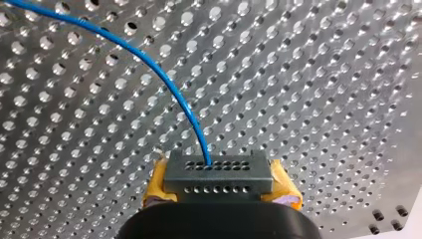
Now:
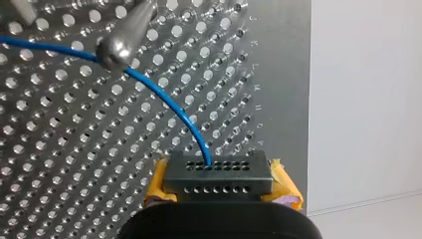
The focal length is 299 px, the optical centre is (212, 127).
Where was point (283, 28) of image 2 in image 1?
out of view
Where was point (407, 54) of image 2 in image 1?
out of view
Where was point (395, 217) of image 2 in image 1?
out of view
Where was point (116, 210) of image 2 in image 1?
[224, 54]
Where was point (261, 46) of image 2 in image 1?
out of view
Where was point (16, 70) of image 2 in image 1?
out of view
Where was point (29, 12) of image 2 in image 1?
out of view
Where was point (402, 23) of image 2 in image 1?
out of view
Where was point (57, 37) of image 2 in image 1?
out of view
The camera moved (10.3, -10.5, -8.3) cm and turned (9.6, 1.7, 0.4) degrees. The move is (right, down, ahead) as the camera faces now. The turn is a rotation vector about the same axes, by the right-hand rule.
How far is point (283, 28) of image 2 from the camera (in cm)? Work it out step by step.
Same point in image 1: out of view, so can't triangulate
Estimated depth ≈ 25.3 cm
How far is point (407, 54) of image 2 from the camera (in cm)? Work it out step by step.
Same point in image 1: out of view, so can't triangulate
Estimated depth ≈ 101.4 cm
